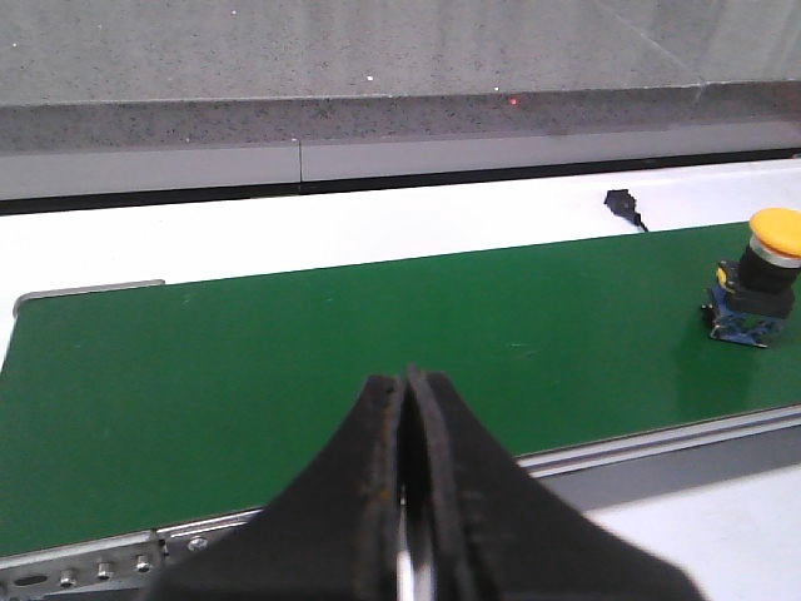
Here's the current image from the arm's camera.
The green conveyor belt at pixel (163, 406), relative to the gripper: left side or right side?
Left.
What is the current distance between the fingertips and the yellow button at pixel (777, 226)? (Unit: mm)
309 mm.
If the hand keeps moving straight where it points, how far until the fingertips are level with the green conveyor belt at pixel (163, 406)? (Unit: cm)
16.7 cm.
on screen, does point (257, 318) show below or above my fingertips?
Above.
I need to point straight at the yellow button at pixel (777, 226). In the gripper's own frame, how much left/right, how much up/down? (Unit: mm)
Right by 208 mm, down by 22 mm.
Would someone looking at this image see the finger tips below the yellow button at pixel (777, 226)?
Yes.
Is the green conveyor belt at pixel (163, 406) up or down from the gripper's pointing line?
Down.
